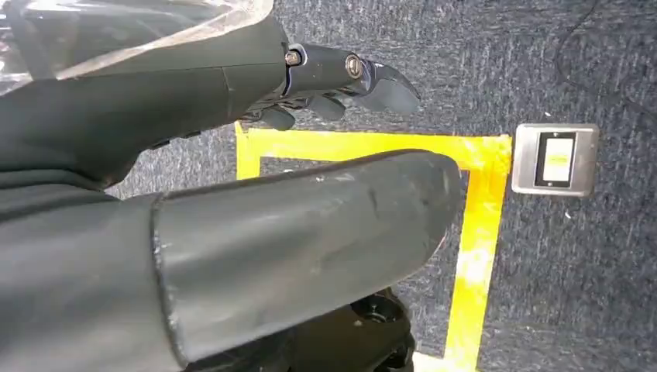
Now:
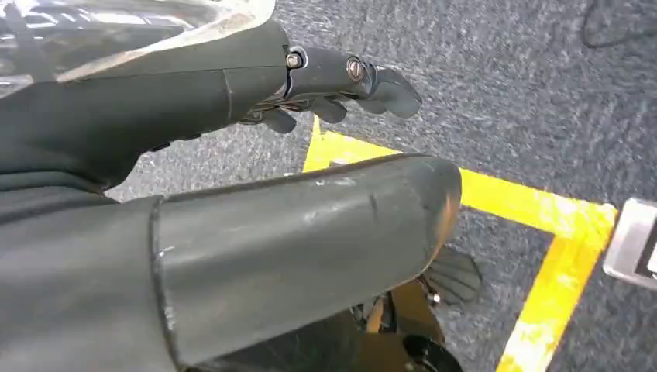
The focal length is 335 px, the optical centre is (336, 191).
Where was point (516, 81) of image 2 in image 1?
[406, 43]
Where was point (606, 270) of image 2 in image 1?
[514, 189]
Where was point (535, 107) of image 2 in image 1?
[427, 62]
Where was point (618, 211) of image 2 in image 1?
[512, 138]
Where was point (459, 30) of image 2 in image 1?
[344, 5]
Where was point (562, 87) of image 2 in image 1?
[445, 40]
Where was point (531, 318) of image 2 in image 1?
[469, 246]
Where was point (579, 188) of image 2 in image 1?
[479, 126]
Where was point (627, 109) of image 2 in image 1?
[499, 49]
